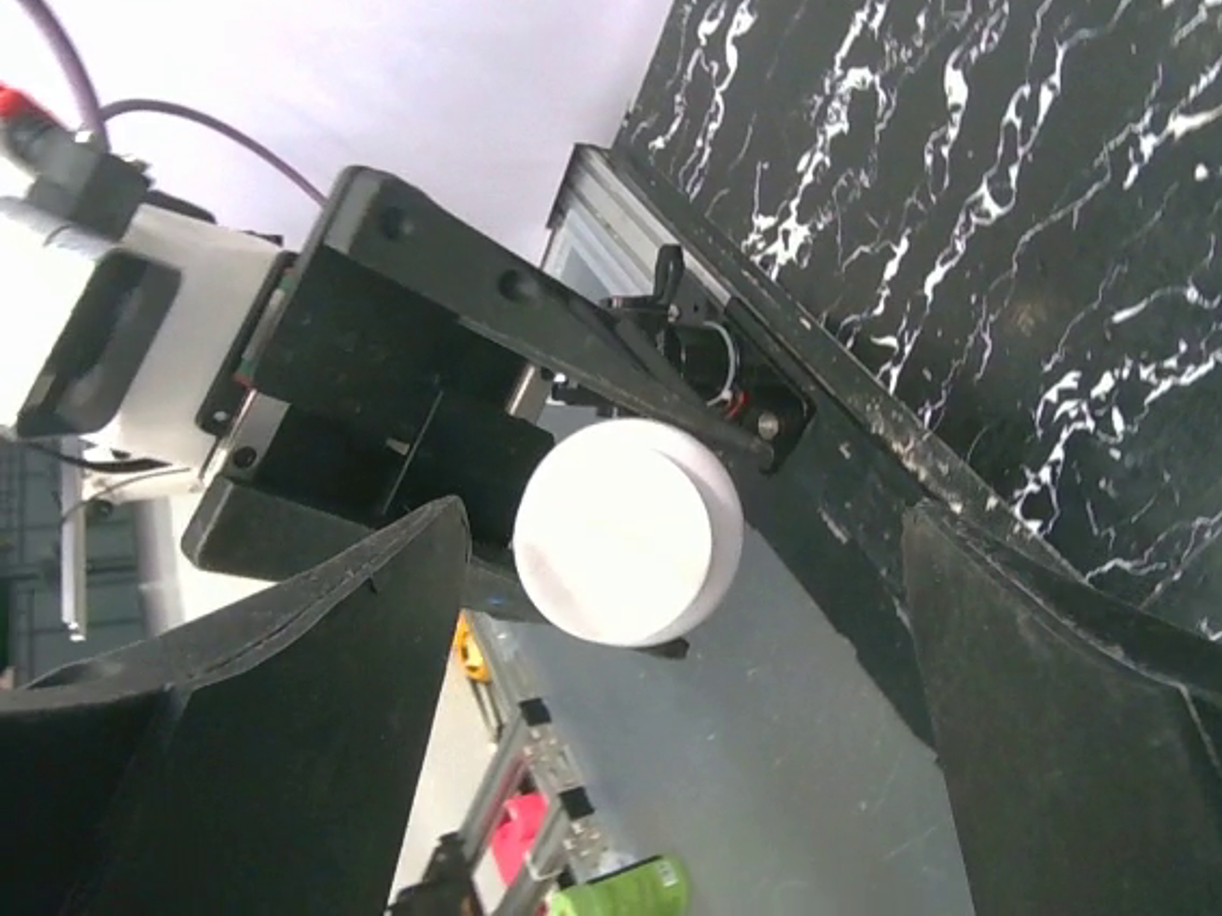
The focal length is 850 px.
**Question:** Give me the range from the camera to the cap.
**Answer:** ~172 mm

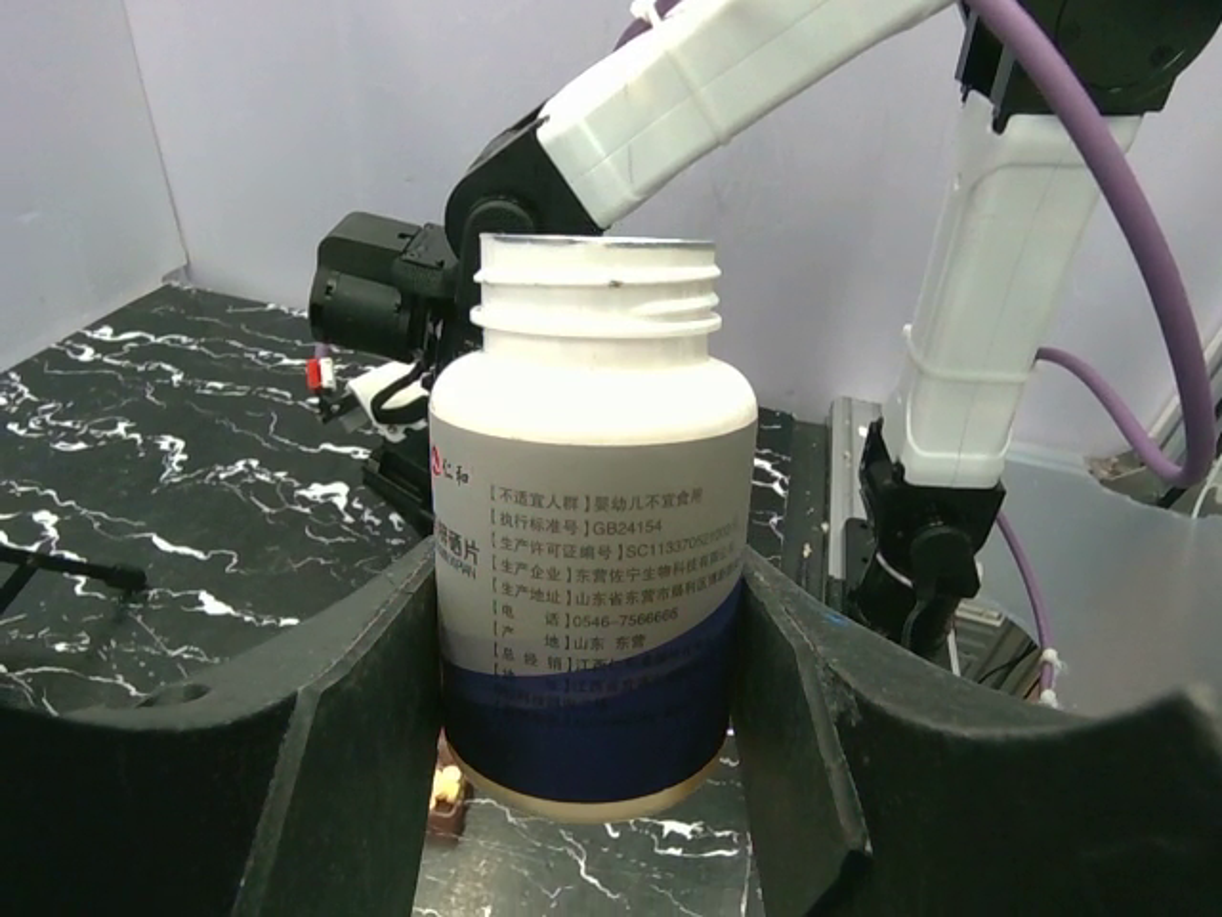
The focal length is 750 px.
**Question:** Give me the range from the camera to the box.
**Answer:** ~386 mm

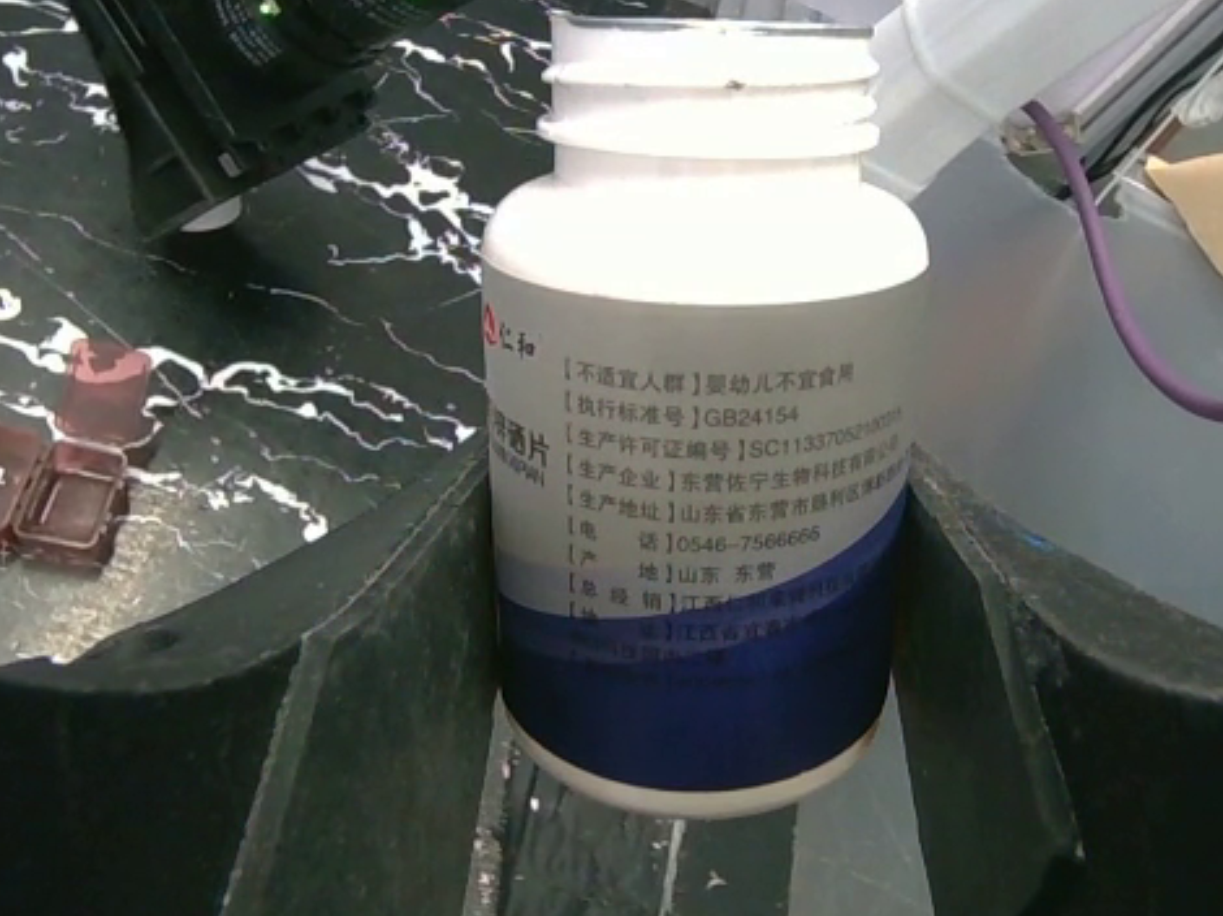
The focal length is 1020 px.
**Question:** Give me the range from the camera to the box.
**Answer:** ~364 mm

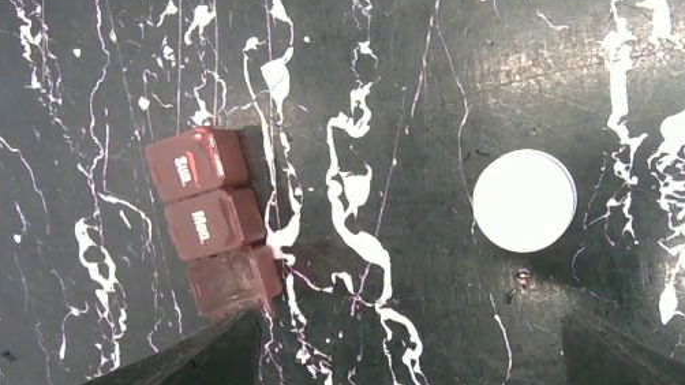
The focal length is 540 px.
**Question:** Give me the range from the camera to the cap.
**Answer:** ~206 mm

